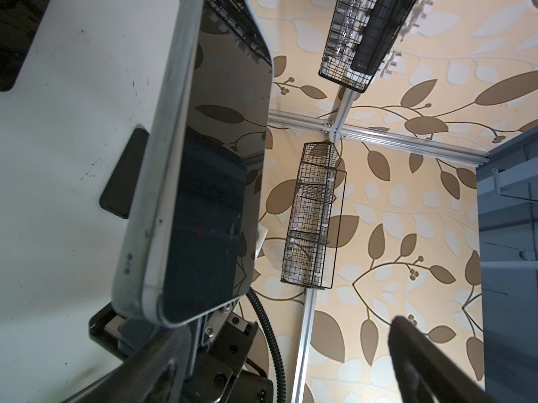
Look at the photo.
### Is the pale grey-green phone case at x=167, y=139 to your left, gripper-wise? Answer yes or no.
yes

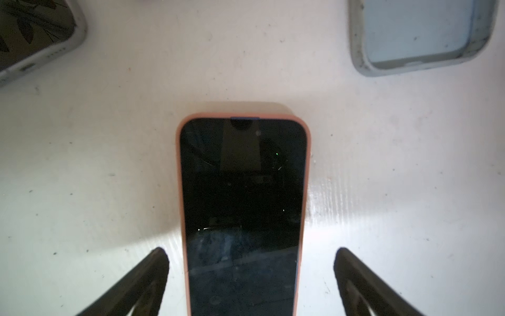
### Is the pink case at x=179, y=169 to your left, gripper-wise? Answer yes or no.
yes

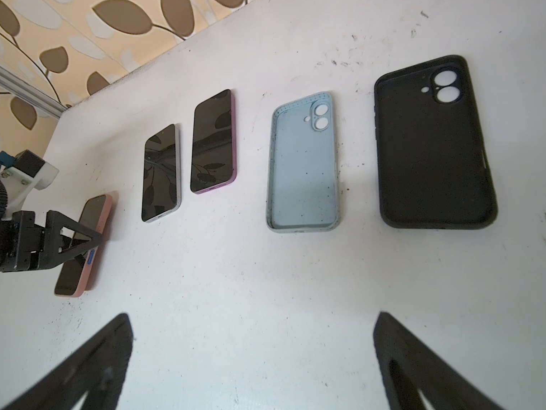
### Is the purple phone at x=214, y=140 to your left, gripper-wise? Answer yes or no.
yes

